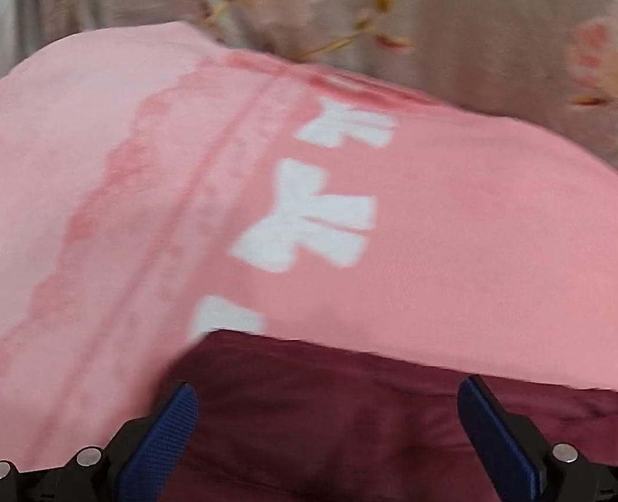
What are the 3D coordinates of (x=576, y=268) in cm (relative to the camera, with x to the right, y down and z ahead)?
(24.6, 1.1, 26.4)

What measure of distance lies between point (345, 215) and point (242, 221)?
8.0 centimetres

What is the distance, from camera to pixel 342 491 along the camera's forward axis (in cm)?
13.7

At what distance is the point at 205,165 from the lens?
0.281 metres

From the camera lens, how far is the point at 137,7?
0.347 m

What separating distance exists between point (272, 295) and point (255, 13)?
1.146 feet

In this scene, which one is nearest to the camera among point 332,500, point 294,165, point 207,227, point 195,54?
point 332,500

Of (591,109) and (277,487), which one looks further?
(591,109)

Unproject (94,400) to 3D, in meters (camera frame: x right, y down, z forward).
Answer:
(-0.122, 0.081, 0.163)

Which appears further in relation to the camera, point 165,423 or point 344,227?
point 344,227

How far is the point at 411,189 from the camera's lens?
30.9cm

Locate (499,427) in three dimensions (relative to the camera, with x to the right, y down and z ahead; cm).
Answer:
(4.9, 4.5, 7.5)

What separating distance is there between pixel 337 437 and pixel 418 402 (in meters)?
0.047

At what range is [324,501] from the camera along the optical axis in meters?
0.134

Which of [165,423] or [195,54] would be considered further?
[195,54]

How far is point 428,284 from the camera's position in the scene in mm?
248

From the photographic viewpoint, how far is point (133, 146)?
0.851 feet

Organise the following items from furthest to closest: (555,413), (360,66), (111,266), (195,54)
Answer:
(360,66) → (195,54) → (111,266) → (555,413)

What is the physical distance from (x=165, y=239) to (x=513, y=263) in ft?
0.901

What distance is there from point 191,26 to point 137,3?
0.281 ft

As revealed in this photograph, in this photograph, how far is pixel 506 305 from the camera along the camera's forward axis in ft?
0.786

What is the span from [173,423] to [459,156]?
1.156 ft

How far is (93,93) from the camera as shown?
0.888ft
